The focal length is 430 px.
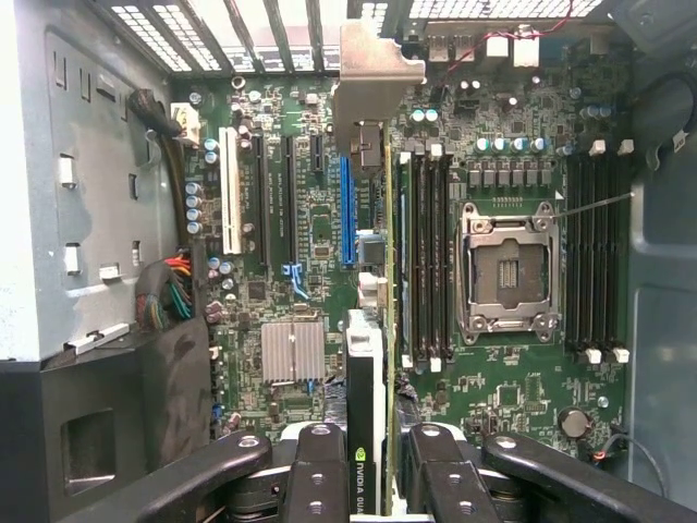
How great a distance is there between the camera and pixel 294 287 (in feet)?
0.974

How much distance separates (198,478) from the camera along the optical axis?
8.6 centimetres

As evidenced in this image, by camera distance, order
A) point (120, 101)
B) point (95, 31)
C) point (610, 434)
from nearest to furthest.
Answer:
point (95, 31) → point (120, 101) → point (610, 434)

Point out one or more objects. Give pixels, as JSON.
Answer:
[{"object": "gpu", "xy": [365, 365]}]

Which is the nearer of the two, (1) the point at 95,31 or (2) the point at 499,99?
(1) the point at 95,31

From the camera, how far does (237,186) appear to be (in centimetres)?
30.1

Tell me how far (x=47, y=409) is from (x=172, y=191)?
6.81 inches

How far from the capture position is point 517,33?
0.272 metres

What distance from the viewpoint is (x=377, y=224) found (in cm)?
30.7

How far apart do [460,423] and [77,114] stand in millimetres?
307

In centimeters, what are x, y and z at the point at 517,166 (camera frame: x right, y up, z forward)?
(12.3, 7.2, 30.8)

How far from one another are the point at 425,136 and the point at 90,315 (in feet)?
0.772

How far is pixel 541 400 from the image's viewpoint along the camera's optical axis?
32.1cm

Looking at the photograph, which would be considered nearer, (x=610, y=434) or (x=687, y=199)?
(x=687, y=199)

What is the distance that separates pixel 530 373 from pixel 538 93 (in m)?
0.205

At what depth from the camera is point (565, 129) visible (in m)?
0.307

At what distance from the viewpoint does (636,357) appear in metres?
0.311

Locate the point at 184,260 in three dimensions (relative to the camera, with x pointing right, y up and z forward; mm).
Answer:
(-107, 4, 281)
